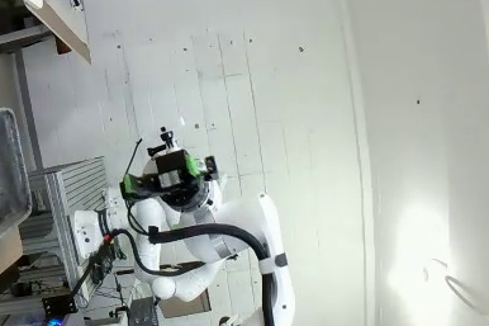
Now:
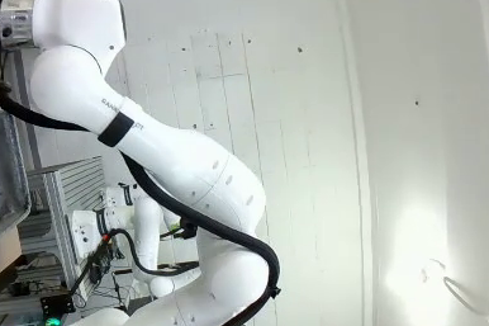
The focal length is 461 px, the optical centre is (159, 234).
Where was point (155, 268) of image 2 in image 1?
[157, 268]
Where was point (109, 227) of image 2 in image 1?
[111, 227]
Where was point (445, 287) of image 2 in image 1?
[447, 286]
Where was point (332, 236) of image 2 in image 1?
[334, 236]
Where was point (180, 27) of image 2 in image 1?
[181, 27]
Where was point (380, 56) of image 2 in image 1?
[381, 55]
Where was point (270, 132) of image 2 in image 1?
[271, 132]
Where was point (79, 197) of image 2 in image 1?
[81, 197]
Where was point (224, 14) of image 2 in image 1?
[225, 14]
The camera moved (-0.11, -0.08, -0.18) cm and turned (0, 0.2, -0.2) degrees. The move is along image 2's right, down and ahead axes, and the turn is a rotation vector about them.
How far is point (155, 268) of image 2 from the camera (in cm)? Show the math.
In image 1: (157, 268)
Lens distortion: small
Corrected for the turn = (157, 268) rotated by (0, -0.2, 0.2) degrees = (155, 268)
Disparity in x = 155 - 155 = 0 px, too small to triangulate
Estimated depth: about 197.9 cm
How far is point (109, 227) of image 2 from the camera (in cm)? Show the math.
In image 1: (111, 227)
Lens distortion: small
Corrected for the turn = (111, 227) rotated by (0, -0.2, 0.2) degrees = (109, 227)
Disparity in x = 109 - 109 = 0 px, too small to triangulate
Estimated depth: about 208.3 cm
